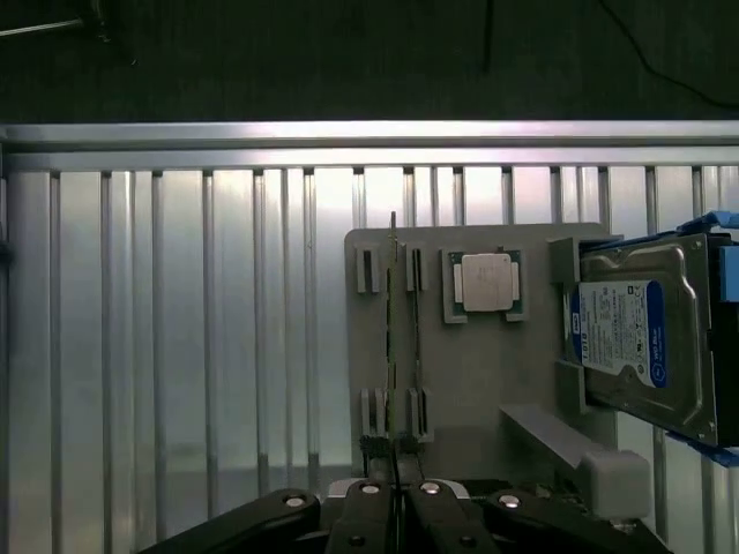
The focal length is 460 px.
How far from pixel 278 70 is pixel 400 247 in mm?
1045

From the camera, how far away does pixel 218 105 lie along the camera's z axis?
119.6cm

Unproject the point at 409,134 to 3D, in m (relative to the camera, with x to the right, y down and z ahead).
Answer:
(0.033, -0.119, 0.365)

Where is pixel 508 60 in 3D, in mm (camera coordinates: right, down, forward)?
(387, -613, 1247)

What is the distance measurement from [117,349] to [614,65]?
1.44 metres

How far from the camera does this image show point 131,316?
0.35 metres

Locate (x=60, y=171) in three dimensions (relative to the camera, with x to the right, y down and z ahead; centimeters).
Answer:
(-24.2, -8.7, 35.4)

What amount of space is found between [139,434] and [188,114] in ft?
3.45

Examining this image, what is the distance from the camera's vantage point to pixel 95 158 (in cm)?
35.4

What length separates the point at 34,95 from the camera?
1.18m

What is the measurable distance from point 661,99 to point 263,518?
5.086 feet

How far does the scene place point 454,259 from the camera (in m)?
0.34

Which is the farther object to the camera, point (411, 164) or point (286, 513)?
point (411, 164)

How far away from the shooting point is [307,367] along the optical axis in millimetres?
356

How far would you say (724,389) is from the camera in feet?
0.69

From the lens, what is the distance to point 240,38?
1212mm

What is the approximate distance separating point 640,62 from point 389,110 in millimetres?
729

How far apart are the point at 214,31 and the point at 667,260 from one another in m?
1.31

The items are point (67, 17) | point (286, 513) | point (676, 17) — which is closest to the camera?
point (286, 513)

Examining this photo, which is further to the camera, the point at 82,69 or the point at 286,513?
the point at 82,69

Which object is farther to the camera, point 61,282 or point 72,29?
point 72,29

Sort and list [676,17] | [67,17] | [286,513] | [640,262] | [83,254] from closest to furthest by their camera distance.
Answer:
[286,513]
[640,262]
[83,254]
[67,17]
[676,17]

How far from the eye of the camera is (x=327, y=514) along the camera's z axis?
10.5cm
